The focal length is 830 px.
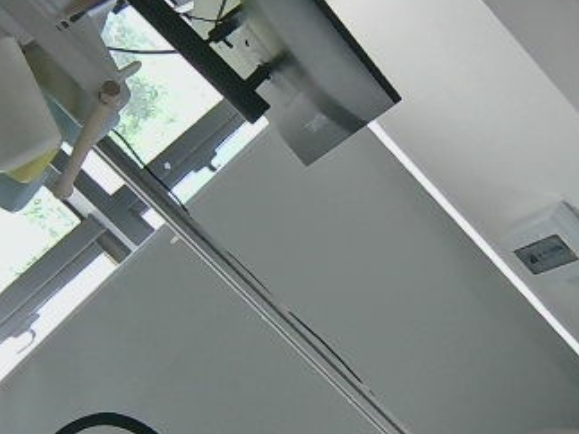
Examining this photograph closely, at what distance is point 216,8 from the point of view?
4.230ft

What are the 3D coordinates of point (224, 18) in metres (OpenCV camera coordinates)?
(-0.093, -0.294, 1.288)

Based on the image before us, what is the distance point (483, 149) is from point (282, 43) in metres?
1.677

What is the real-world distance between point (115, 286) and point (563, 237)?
1.417 m

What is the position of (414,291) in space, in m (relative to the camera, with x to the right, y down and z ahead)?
(0.446, 0.264, 2.934)

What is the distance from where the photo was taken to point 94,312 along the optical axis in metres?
2.516

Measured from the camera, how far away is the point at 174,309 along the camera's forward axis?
2581mm

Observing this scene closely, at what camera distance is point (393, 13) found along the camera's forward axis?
8.519ft

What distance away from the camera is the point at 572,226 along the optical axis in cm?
263.9

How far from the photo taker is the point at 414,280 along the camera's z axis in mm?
2944

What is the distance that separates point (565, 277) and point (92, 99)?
2.401 metres

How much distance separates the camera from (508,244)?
2885mm

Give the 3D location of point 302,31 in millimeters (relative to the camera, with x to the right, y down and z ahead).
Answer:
(18, -240, 1110)

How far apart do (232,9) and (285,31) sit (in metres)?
0.135

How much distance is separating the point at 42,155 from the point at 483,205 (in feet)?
7.864

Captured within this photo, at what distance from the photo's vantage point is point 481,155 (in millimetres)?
2751

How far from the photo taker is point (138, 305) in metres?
2.555
